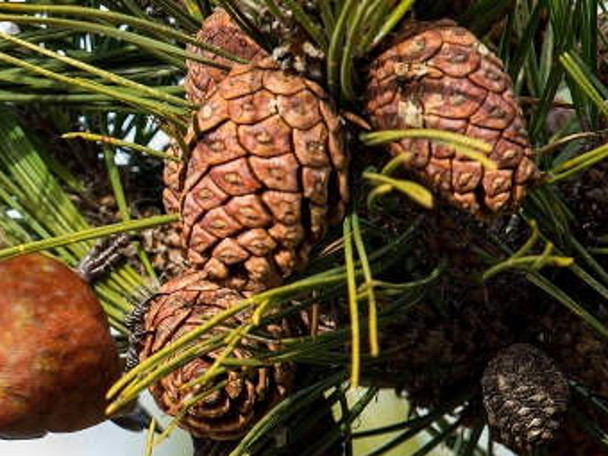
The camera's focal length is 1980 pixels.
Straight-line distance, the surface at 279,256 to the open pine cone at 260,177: 1.9 cm.
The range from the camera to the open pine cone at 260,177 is 45.8 cm.
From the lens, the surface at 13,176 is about 60.2 cm away.
